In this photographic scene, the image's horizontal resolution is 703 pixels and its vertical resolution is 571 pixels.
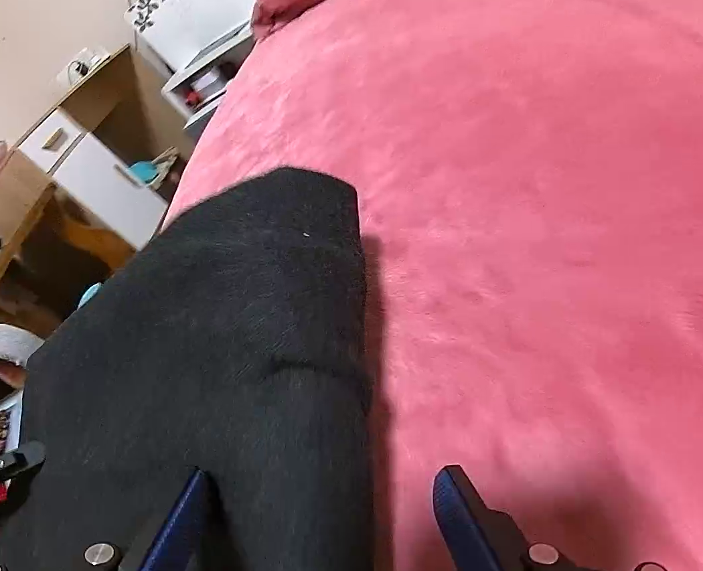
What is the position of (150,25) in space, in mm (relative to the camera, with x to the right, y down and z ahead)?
(-840, -1215, 1395)

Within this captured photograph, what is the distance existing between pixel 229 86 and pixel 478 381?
693 millimetres

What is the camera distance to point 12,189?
1.028m

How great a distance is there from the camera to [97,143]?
1.256m

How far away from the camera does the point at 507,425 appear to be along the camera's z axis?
0.433 ft

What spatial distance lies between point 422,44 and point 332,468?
384mm

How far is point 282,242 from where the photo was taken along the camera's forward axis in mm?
172

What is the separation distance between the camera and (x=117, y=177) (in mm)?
1326

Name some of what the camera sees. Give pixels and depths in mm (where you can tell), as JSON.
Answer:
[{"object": "white cabinet", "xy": [195, 13]}, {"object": "bare pink cover", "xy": [596, 227], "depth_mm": 158}]

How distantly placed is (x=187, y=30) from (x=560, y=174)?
6.075 ft

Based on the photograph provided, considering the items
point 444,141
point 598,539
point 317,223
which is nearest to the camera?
point 598,539

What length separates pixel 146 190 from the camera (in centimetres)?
146.8

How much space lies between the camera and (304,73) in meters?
0.453

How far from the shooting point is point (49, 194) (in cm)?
103.4

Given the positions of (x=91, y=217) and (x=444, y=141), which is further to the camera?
(x=91, y=217)

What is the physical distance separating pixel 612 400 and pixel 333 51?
489 millimetres

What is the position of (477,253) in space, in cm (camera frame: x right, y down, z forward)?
(5.7, -1.6, 18.1)

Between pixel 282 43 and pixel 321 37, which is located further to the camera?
pixel 282 43
